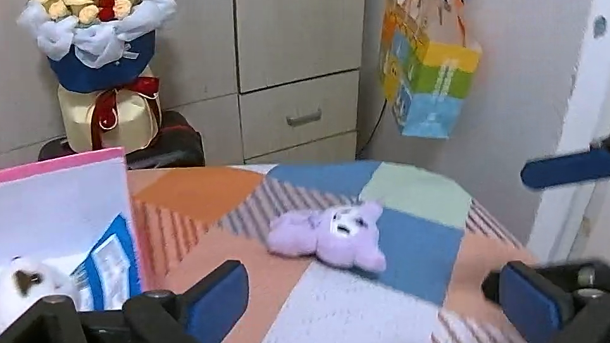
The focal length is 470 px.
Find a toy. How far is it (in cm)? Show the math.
Position in the image: (340, 236)
Endpoints: (266, 243), (378, 237)
Apparent size = √((378 - 266)² + (243 - 237)²) = 112 px
True size ≈ 10.2 cm
Depth = focal length · true size / apparent size = 470 · 10.2 / 112 = 42.8 cm
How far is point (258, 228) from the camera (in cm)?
47.0
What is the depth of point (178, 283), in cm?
39.1
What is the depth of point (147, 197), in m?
0.502
